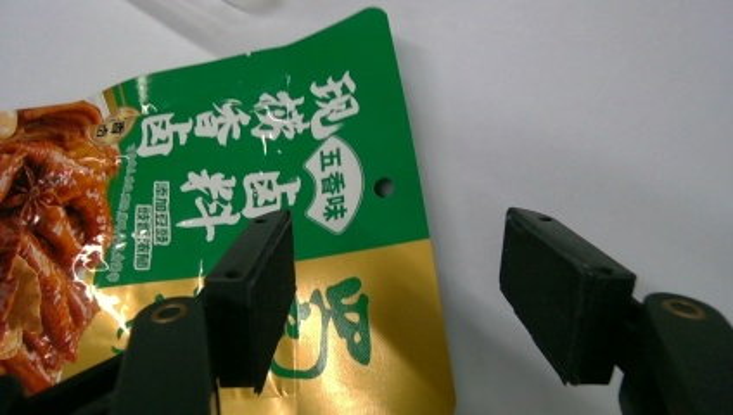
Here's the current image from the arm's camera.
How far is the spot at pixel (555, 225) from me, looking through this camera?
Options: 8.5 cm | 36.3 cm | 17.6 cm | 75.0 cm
8.5 cm
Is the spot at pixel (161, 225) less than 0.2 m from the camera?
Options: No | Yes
Yes
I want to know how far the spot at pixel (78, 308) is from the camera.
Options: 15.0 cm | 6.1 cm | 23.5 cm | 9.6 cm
15.0 cm
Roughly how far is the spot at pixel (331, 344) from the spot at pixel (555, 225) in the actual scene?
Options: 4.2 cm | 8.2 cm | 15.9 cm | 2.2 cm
8.2 cm
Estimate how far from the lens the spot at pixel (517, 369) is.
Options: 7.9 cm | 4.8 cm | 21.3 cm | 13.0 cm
13.0 cm
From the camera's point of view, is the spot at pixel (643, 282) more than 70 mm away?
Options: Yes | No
Yes
